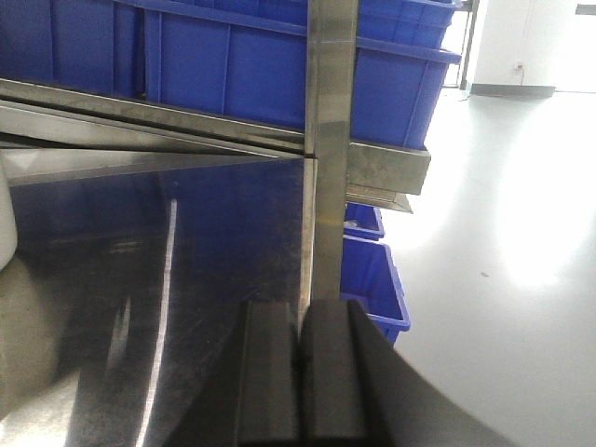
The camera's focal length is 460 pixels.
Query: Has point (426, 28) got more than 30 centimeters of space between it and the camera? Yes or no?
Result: yes
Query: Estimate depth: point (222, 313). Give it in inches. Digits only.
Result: 13.5
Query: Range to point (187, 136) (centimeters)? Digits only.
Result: 68.6
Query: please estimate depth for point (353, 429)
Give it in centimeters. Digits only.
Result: 7.6
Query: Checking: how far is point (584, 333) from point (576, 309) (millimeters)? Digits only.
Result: 135
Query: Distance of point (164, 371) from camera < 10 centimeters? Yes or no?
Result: no
